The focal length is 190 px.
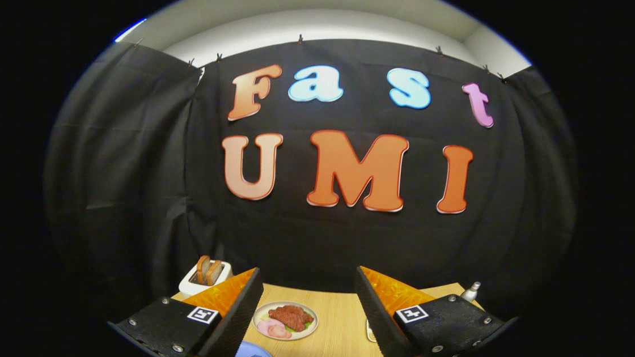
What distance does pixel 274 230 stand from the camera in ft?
2.452

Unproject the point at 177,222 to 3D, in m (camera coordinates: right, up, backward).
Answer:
(-0.711, -0.239, -0.725)

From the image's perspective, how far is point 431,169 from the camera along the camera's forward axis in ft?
1.973

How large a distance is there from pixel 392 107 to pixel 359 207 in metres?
0.457

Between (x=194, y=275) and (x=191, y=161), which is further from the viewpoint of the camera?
(x=191, y=161)

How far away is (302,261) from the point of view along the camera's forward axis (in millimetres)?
722

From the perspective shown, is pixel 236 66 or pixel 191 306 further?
pixel 236 66

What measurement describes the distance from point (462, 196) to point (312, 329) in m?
0.754

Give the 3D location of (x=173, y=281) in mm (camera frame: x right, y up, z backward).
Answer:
(-780, -618, -611)

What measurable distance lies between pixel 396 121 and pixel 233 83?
0.805m

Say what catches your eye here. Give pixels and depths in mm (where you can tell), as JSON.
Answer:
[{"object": "white toaster", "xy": [193, 282], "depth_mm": 320}, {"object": "table", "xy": [334, 344]}, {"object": "white round plate", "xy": [309, 327], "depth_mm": 359}, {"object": "small white bottle", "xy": [470, 290]}]

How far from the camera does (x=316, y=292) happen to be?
57.5 cm

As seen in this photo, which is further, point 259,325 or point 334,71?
point 334,71

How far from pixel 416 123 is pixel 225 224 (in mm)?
998

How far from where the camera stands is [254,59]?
75.1 cm

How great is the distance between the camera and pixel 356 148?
0.661 meters

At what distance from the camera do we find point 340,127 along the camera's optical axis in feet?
2.204

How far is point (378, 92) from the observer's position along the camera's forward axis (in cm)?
63.8
